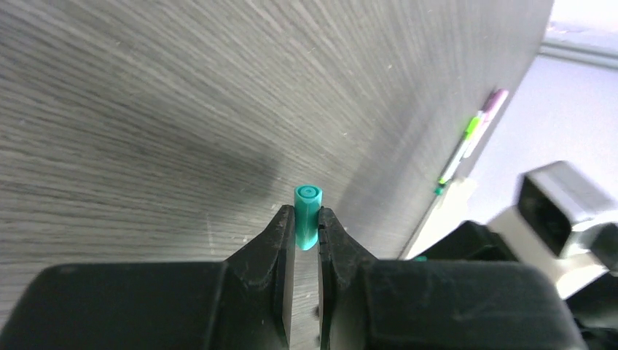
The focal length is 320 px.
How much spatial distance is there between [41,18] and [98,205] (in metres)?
0.05

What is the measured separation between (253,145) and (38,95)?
0.07 m

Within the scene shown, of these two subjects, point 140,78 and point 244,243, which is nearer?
point 140,78

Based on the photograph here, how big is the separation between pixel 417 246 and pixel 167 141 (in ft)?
1.49

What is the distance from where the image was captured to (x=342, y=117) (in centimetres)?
18.1

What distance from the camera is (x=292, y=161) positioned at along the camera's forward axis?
0.16 meters

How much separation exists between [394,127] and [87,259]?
0.695 feet

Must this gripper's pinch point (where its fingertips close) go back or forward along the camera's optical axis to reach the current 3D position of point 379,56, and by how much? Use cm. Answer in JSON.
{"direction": "forward", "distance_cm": 3.4}

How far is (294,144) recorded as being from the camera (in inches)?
6.24

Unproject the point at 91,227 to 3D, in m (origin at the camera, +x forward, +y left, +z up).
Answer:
(0.097, 0.068, -0.016)

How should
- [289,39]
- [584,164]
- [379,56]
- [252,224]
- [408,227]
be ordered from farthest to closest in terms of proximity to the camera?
[584,164] → [408,227] → [379,56] → [252,224] → [289,39]

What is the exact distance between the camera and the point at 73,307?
3.1 cm

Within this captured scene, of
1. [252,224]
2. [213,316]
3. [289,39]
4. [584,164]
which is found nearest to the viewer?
[213,316]

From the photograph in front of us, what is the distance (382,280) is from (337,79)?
0.466 feet

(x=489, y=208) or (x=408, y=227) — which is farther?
(x=489, y=208)

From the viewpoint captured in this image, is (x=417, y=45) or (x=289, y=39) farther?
(x=417, y=45)

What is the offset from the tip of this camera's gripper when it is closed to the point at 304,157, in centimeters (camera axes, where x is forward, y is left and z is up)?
(2.1, 0.0, 2.9)

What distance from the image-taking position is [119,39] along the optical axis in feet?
0.26

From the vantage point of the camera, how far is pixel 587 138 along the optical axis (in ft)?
2.10

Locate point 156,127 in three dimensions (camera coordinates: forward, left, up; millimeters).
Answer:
(99, 48, 16)

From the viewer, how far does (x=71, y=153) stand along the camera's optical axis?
0.275ft

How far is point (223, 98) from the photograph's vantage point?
0.11 meters

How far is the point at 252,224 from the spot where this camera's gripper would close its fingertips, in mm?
29

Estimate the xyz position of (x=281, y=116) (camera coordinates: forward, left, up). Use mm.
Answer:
(141, 12, 27)

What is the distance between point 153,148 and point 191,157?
0.050 ft

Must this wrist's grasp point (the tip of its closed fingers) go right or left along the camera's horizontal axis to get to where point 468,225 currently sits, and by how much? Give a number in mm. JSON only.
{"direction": "right", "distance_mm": 105}

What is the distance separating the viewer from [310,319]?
0.30 meters
